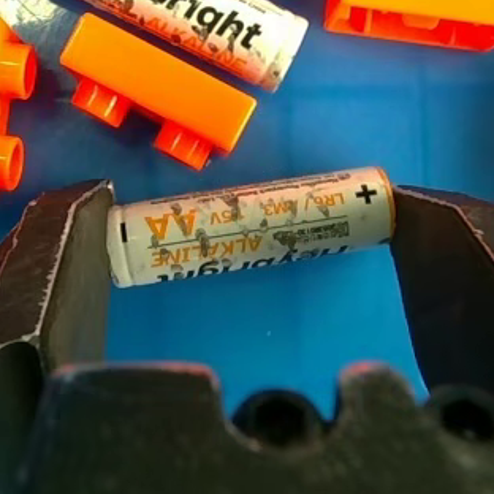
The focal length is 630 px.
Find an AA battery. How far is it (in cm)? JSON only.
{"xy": [252, 227], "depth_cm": 10.8}
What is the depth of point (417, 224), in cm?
10.1
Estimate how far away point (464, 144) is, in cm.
10.9
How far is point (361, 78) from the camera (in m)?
0.110
